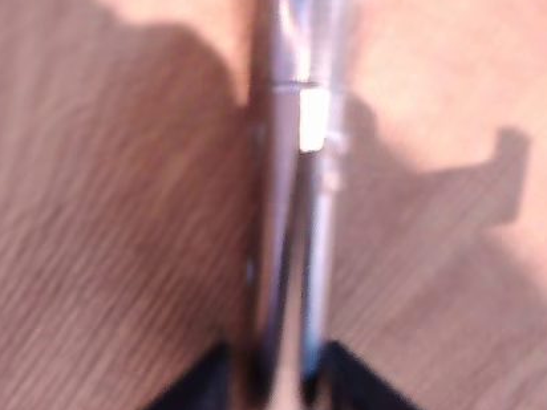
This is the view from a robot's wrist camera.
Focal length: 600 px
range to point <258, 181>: 4.7 in
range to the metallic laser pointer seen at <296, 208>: 4.5 in
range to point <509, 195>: 5.3 in
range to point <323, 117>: 4.4 in
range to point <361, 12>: 4.5 in
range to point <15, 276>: 4.8 in
